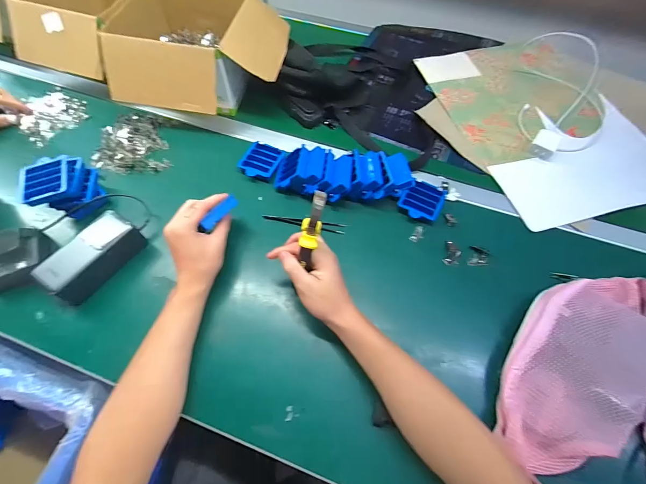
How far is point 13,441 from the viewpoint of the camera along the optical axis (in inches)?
22.85

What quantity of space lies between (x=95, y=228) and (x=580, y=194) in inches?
35.44

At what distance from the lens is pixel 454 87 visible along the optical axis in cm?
65.0

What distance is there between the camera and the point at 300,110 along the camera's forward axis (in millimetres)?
605

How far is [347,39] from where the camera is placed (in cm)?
75.3

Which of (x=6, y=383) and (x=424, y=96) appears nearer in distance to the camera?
(x=6, y=383)

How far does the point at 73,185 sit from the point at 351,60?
0.617 m

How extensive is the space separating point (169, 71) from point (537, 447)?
724 mm

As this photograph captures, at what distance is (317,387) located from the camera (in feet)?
1.250

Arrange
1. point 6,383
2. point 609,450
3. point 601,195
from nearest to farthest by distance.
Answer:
point 609,450
point 6,383
point 601,195

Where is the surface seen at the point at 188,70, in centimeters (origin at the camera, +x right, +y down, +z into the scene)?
(-22.5, -28.8, 51.4)

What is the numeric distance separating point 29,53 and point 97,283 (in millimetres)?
556

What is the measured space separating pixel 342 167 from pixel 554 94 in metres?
0.508

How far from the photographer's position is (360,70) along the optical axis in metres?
0.706

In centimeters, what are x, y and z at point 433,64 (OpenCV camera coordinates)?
(25.1, -40.2, 69.3)

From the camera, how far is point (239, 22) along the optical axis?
556 mm

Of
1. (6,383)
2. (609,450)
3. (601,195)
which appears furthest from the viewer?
(601,195)

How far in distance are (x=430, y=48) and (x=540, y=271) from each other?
0.581 meters

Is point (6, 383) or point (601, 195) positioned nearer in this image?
point (6, 383)

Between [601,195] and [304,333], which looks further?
[601,195]

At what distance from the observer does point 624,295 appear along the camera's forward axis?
1.316ft

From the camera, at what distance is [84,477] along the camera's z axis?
286 millimetres

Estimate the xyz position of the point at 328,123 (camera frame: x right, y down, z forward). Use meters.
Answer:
(0.010, -0.240, 0.618)
